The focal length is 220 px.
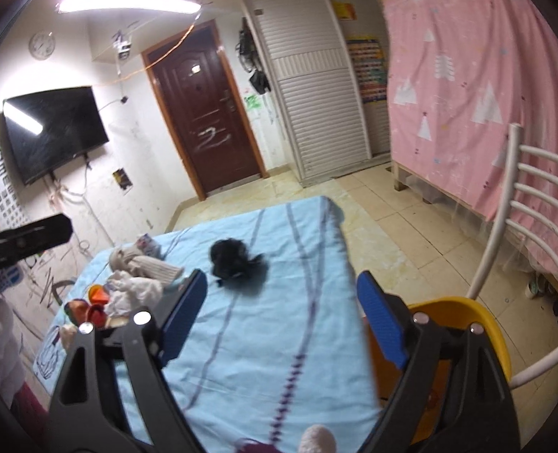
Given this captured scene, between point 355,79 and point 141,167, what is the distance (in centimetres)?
227.3

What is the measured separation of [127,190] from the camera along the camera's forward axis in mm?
1594

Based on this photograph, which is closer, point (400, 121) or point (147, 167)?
point (400, 121)

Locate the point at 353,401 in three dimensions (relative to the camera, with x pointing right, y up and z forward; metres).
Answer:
(0.051, -0.122, 0.110)

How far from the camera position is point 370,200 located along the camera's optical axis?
1.617 metres

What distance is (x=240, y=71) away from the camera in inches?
75.81

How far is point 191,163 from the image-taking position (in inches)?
95.25

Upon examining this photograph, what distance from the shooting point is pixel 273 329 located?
18.0 centimetres

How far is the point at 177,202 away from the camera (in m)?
2.613

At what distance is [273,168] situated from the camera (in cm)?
261.1

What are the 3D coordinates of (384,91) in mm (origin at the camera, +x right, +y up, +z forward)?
(1047, 1333, 1698)

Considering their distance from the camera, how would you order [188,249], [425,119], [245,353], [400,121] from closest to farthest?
[245,353], [188,249], [425,119], [400,121]

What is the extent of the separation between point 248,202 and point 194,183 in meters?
0.827

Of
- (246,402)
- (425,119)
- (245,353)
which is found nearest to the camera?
(246,402)

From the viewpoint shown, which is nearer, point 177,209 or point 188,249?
point 188,249

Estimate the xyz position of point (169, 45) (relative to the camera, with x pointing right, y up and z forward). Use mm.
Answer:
(-1245, 2002, 1598)

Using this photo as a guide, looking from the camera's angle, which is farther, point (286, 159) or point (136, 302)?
point (286, 159)

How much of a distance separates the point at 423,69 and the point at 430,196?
870 mm

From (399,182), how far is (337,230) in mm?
1594

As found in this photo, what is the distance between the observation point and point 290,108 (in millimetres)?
1688

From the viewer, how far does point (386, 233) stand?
1.277m

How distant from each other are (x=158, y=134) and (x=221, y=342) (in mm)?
2648

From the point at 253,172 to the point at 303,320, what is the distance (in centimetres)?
256.6
